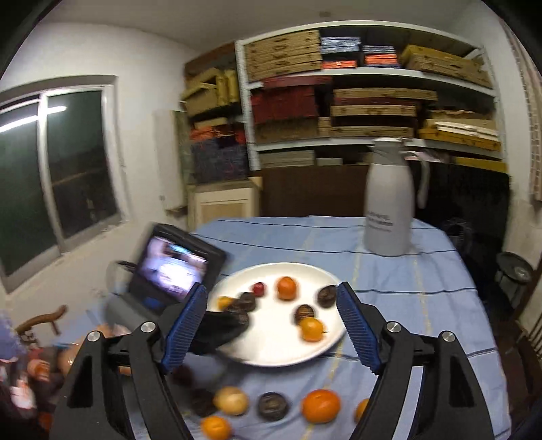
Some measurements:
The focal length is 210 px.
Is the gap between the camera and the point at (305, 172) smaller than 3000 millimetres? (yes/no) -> yes
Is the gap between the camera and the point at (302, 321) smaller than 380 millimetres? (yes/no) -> yes
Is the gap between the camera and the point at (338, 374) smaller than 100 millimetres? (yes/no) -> no
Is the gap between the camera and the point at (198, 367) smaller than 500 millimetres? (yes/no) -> yes
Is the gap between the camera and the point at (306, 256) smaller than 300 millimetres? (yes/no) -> no
